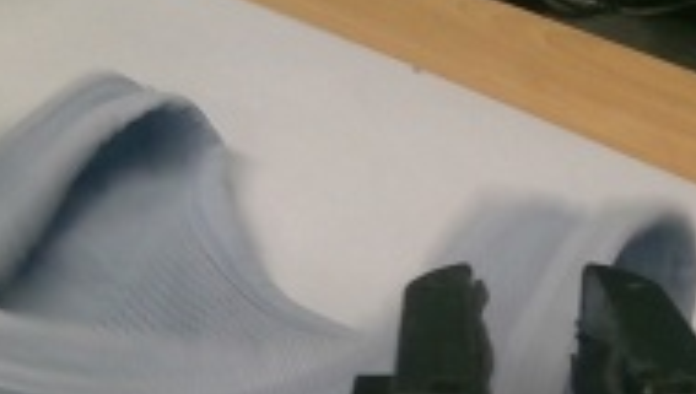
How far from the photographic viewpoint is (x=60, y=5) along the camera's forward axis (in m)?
0.371

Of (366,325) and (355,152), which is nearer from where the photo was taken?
(366,325)

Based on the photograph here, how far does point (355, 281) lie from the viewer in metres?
0.241

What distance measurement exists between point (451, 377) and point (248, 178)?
0.680 feet

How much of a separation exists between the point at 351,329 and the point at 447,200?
6.2 cm

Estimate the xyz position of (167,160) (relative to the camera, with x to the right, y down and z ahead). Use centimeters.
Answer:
(-5.7, -1.1, 27.0)

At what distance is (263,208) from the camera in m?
0.267

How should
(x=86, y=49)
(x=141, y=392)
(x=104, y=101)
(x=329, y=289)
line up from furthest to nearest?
(x=86, y=49), (x=104, y=101), (x=329, y=289), (x=141, y=392)

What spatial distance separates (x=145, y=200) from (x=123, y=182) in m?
0.011

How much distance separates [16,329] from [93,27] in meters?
0.170

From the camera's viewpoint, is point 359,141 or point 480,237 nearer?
point 480,237

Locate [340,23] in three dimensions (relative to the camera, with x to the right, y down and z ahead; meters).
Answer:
(-0.002, -0.080, 0.390)

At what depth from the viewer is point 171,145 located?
0.893 ft

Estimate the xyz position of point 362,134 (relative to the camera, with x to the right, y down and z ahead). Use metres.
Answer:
(0.006, -0.022, 0.293)

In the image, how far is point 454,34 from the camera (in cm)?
38.0

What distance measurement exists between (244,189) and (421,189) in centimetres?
5.9

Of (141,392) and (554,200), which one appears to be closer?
(141,392)

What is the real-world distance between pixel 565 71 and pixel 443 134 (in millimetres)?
96

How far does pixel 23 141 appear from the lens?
0.265 meters

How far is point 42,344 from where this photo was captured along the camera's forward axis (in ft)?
0.721

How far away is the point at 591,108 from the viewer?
0.333 m

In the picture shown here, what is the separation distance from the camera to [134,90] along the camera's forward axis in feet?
0.886

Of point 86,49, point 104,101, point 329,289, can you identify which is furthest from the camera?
point 86,49
